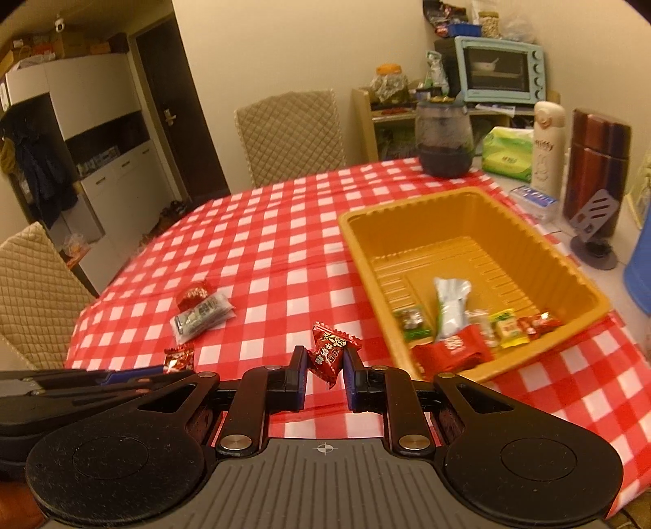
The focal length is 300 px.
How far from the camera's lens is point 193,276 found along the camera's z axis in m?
0.469

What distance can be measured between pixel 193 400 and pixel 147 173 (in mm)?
3129

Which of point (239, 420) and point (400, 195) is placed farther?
point (400, 195)

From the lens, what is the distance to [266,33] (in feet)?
3.395

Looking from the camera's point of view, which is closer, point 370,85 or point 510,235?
point 510,235

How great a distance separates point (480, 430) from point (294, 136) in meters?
1.283

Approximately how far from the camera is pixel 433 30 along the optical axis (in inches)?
39.34

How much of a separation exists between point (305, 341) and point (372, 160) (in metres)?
1.047

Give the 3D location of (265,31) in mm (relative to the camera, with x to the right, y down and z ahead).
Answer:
(-274, -1150, 1026)

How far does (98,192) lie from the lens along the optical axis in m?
1.813

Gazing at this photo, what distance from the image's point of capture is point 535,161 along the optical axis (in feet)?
1.407

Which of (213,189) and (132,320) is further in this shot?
(213,189)

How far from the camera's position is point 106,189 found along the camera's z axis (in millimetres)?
1901

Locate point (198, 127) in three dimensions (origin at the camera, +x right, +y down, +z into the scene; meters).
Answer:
(-1.290, -1.573, 2.633)

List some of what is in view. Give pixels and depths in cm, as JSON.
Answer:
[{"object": "twisted bright red candy", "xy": [331, 355], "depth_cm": 13.6}, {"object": "ribbed rectangular orange plastic tray", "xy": [479, 228], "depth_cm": 37.6}]

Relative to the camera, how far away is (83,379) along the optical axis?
0.137 m

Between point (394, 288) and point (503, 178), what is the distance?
1.390ft

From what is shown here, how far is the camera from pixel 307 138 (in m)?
1.168
